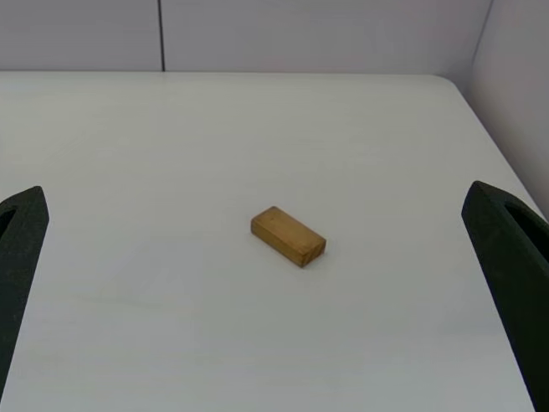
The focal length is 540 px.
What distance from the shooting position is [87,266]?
41.1cm

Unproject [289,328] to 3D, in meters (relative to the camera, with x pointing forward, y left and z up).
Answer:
(0.381, -0.009, -0.086)

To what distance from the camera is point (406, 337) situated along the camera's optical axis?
1.261 ft

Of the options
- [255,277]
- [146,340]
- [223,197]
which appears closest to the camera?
[146,340]

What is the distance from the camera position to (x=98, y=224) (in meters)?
0.453

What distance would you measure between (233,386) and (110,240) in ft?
0.561

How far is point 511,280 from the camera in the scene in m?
0.111

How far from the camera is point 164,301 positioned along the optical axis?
15.35 inches

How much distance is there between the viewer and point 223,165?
21.12 inches

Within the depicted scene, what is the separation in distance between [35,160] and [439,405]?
16.61 inches

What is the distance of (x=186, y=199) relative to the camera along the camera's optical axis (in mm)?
490

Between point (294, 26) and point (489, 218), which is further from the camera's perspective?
point (294, 26)

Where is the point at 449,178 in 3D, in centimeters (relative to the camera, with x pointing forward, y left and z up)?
(54.7, -16.6, 2.6)

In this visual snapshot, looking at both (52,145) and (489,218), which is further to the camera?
(52,145)

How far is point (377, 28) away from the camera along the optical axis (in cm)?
68.7

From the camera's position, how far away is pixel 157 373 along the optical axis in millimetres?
340

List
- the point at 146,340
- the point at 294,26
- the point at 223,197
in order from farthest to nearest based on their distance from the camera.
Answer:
the point at 294,26 → the point at 223,197 → the point at 146,340

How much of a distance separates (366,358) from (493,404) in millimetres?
78

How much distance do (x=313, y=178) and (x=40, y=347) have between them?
0.967ft

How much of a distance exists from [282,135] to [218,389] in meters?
0.322

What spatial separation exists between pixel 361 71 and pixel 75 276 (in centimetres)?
47.3

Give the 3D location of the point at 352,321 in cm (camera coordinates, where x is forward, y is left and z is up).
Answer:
(39.1, -5.4, -8.3)

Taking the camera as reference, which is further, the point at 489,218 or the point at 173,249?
the point at 173,249
